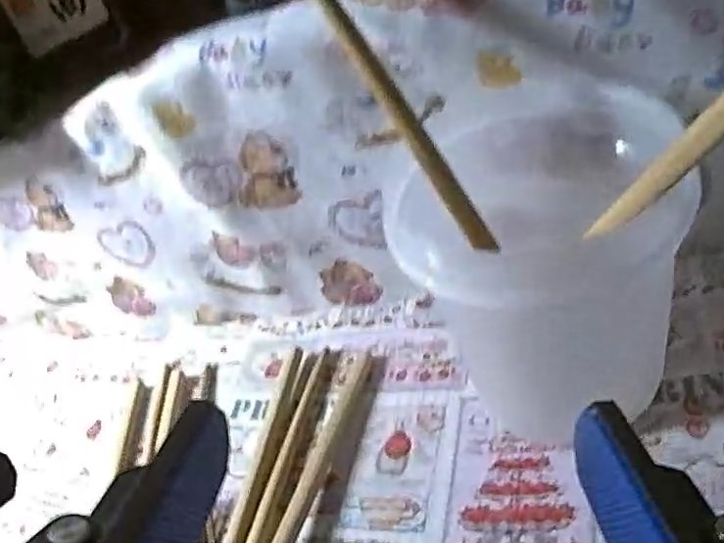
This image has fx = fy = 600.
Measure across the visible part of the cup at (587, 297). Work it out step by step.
True span ~ 12.0 cm
Edges: (502, 113), (640, 411)
Span in pixels = sqrt((640 - 502)**2 + (411 - 113)**2) = 328 px
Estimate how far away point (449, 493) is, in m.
0.208
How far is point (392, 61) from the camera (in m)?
0.210
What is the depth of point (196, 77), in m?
0.220
